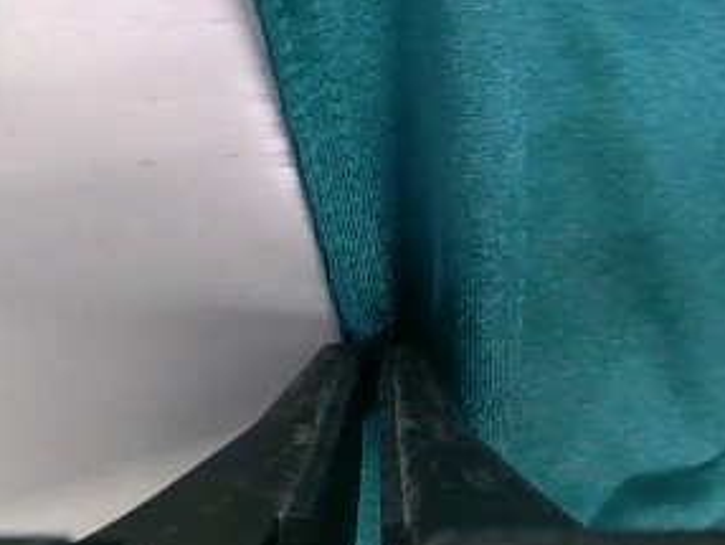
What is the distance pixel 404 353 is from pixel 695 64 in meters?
0.062

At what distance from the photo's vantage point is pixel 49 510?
146mm

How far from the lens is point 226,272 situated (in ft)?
0.454

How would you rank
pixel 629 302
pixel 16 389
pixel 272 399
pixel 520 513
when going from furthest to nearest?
pixel 629 302 > pixel 16 389 > pixel 272 399 > pixel 520 513

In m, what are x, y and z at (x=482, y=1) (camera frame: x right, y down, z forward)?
(0.016, -0.036, 0.130)

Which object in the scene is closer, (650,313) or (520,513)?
(520,513)

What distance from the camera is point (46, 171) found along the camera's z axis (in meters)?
0.125

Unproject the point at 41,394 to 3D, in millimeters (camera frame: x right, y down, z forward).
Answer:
(-44, 17, 138)

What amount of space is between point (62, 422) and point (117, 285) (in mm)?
22

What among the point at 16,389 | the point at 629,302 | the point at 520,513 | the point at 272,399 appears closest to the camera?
the point at 520,513

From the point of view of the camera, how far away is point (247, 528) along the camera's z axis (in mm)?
83

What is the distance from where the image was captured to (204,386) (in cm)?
14.5

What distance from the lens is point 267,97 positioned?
0.129m

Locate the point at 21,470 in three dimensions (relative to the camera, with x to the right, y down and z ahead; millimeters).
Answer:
(-48, 28, 142)

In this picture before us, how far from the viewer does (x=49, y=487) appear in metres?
0.145

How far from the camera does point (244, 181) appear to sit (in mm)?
133

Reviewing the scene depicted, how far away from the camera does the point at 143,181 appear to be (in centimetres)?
12.9

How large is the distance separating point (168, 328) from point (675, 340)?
8.5 centimetres

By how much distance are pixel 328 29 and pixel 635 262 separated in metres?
0.065

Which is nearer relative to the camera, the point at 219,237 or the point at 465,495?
the point at 465,495

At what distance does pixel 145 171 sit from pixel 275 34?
0.024m

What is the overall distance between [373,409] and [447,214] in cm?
3.1

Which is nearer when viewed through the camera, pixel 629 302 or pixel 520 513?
pixel 520 513
